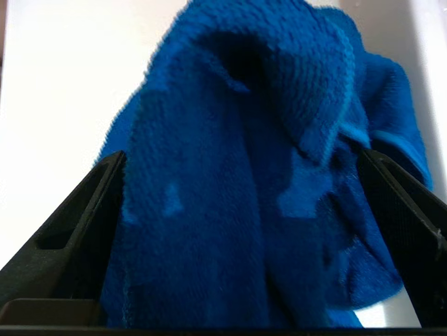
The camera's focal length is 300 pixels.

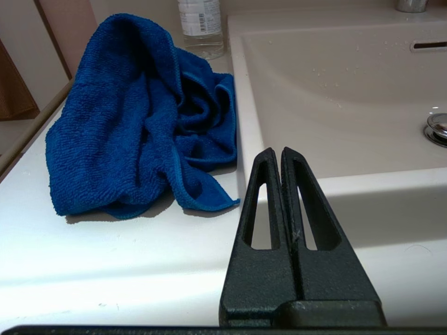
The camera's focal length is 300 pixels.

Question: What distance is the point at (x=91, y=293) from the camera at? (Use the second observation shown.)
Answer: 18.9 centimeters or so.

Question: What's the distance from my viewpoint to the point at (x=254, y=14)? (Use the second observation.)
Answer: The camera is 52.2 centimeters from the point at (x=254, y=14).

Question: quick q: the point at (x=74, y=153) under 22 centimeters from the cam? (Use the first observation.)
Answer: yes

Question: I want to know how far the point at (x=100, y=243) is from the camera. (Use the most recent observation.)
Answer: Its depth is about 22.2 centimeters.

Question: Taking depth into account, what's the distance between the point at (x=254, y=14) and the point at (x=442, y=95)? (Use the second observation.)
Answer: ~33.7 centimeters

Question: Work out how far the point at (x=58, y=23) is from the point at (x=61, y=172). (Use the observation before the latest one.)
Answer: Somewhere around 9.2 centimeters.

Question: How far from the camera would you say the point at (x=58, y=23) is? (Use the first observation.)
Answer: Somewhere near 18.0 centimeters.

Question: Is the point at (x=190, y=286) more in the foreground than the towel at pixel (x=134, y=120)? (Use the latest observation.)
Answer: yes

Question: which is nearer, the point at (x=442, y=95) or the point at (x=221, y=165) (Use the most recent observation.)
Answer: Looks like the point at (x=221, y=165).

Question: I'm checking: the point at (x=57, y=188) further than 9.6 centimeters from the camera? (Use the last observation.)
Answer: yes

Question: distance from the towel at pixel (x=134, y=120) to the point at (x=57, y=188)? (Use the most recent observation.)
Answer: 7.8 centimeters or so.

